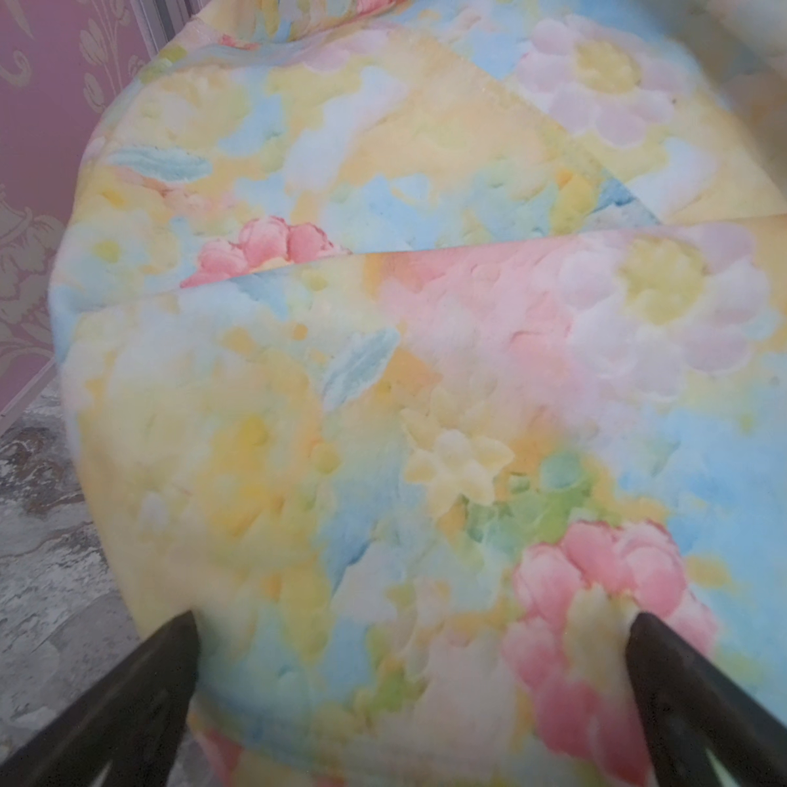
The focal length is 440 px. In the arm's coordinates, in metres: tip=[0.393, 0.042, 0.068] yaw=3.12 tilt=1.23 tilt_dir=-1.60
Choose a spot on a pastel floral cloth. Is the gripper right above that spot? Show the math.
Pastel floral cloth: pixel (493, 381)
Going straight down, the gripper lands at: (409, 642)
Gap right in the picture ≈ 0.021 m
Gap up in the picture ≈ 0.046 m
Picture right, in the arm's axes = (cos(yaw), sin(yaw)) = (cos(3.12), sin(3.12)) = (-1.000, 0.022)
Picture up, in the arm's axes = (-sin(yaw), cos(yaw)) = (-0.022, -1.000)
Move = gap right * picture right + gap up * picture up = 0.021 * (-1.000, 0.022) + 0.046 * (-0.022, -1.000) = (-0.022, -0.046) m
Target = tip + move = (0.393, 0.042) + (-0.022, -0.046) = (0.371, -0.004) m
Distance to move = sqrt((-0.022)^2 + (-0.046)^2) = 0.051 m
Lined up (within 0.02 m)? 0.051 >= 0.02, so no
